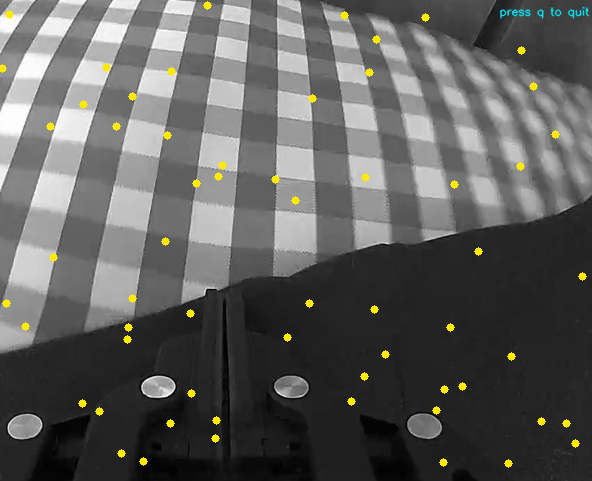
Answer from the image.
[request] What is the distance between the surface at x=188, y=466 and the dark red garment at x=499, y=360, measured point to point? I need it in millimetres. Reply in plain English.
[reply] Roughly 123 mm.
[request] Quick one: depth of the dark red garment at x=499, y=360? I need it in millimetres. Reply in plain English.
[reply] Looks like 144 mm.
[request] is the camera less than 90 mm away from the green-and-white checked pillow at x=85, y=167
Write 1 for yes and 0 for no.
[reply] 0
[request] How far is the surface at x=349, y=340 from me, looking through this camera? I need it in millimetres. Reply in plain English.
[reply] I'd say 134 mm.
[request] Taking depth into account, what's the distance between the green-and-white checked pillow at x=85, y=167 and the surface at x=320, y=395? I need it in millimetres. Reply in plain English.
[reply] Roughly 116 mm.
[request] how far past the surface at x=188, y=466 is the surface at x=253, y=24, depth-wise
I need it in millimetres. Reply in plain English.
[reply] Around 132 mm, I think.
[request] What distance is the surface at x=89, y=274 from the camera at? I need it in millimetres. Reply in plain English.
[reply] It's roughly 124 mm from the lens.
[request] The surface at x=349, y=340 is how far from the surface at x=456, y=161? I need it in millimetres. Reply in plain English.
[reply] approx 104 mm
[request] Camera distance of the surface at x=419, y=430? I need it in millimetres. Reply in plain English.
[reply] The depth is 73 mm.
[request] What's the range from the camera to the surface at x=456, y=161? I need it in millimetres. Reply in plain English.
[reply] It's 188 mm away.
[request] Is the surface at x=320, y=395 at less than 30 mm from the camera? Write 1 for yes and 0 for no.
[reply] 0
